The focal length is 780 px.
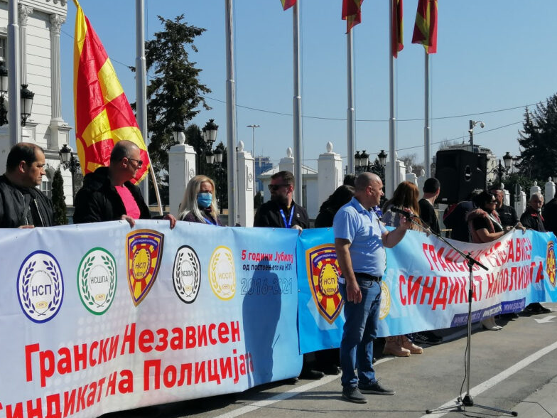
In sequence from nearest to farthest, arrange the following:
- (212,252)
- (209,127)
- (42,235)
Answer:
(42,235) < (212,252) < (209,127)

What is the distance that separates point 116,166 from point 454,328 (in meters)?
6.38

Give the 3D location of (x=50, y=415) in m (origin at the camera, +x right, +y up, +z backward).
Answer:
(-1.43, -1.30, -4.85)

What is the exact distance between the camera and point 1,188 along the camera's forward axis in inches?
213

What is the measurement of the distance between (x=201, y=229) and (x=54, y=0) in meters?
47.5

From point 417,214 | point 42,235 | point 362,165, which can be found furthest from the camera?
point 362,165

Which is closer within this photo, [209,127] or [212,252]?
[212,252]

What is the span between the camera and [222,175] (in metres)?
67.5

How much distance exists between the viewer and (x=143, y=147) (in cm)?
936

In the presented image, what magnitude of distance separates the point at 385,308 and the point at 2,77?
12614 millimetres

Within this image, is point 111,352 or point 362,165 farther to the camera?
point 362,165

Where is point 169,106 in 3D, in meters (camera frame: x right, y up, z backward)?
(-7.97, 7.45, -56.83)

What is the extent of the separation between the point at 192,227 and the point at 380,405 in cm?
216

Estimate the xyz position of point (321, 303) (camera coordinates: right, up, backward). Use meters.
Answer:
(0.42, -0.94, -7.69)

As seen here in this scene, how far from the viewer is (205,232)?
21.1 feet

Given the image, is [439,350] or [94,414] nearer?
[94,414]

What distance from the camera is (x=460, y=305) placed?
9800mm

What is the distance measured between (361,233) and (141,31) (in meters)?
8.41

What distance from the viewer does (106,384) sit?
542 centimetres

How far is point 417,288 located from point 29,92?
41.7 feet

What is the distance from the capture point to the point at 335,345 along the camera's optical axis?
7.76 metres

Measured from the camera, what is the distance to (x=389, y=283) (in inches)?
337

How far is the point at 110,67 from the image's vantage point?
369 inches
